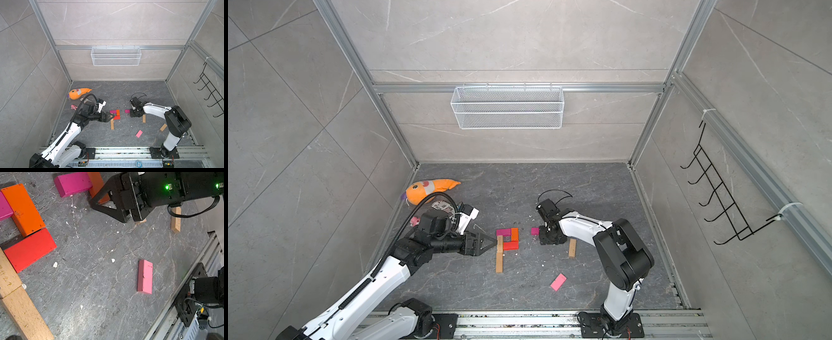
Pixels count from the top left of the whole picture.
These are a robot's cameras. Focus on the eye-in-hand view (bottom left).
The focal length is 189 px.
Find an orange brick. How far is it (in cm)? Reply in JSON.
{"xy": [23, 210], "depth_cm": 23.6}
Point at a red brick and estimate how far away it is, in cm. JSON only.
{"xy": [30, 250], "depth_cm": 23.1}
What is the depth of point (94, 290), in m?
0.301
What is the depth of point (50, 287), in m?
0.253
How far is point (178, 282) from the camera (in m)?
0.476
